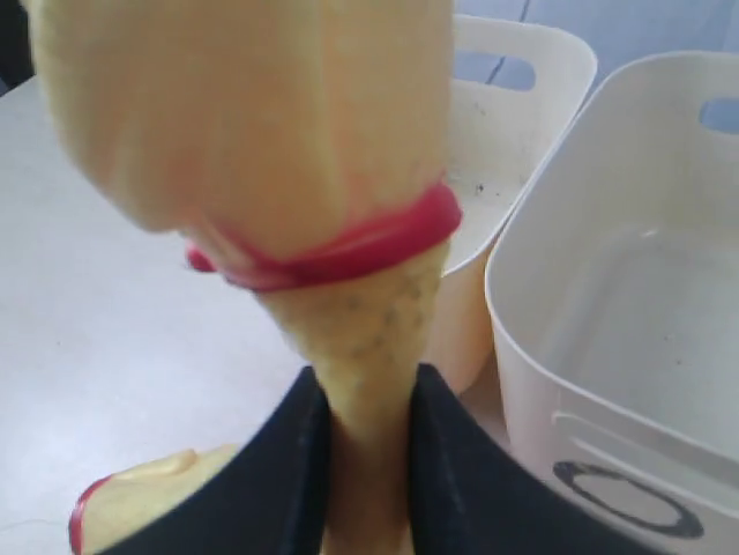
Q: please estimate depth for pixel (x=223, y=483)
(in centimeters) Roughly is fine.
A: 7 centimeters
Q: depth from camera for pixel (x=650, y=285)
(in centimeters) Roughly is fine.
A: 40 centimeters
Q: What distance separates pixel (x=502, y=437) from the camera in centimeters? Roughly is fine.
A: 35 centimeters
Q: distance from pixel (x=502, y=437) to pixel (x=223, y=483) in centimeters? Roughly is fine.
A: 30 centimeters
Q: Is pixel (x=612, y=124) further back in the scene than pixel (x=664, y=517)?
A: yes
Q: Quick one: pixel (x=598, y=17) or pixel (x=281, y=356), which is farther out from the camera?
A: pixel (x=598, y=17)
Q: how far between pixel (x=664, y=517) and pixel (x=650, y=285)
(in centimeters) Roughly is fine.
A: 18 centimeters
